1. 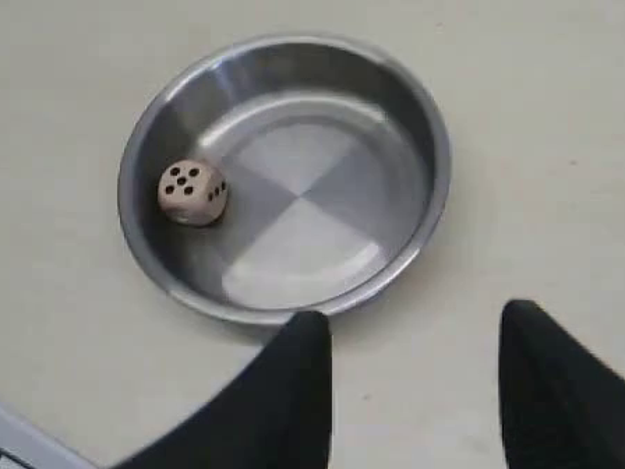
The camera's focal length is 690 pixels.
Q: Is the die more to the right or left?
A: left
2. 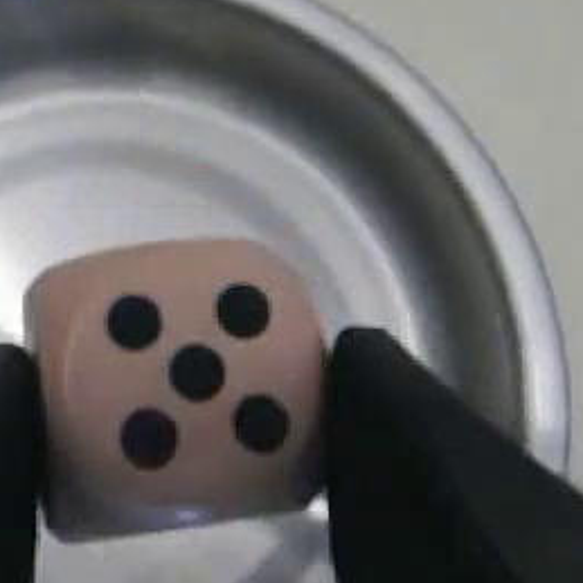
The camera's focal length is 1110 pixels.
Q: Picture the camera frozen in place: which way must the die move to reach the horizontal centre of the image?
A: right
